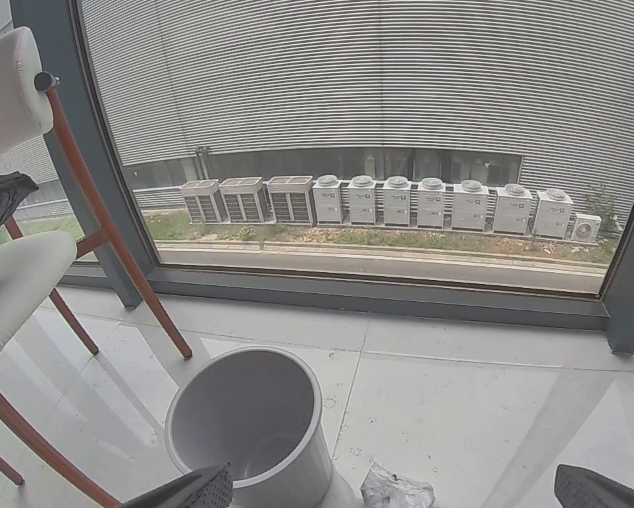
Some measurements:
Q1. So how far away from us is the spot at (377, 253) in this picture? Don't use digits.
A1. Eighty-four centimetres.

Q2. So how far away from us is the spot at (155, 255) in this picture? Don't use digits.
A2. One hundred twelve centimetres.

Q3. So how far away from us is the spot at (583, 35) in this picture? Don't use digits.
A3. Forty-five centimetres.

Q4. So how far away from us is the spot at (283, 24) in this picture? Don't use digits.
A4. Sixty-four centimetres.

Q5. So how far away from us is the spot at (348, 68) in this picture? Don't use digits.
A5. Sixty-four centimetres.

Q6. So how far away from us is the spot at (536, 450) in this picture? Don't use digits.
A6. Forty-nine centimetres.

